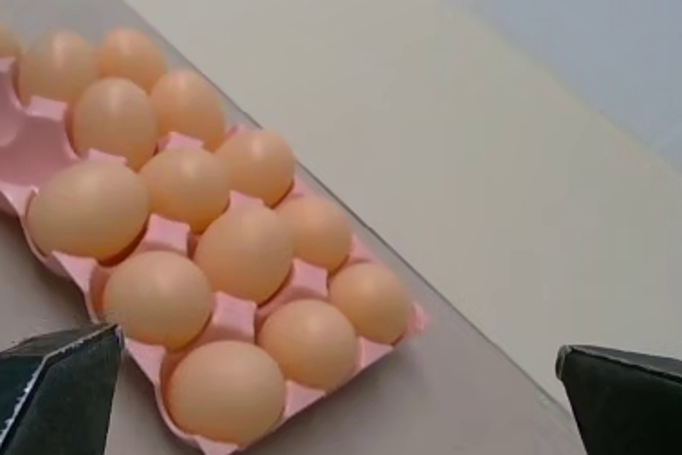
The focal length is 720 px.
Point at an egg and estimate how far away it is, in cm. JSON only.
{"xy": [224, 394], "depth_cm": 24.8}
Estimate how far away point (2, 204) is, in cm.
30.0
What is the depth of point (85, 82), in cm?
34.4
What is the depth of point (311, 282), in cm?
31.0
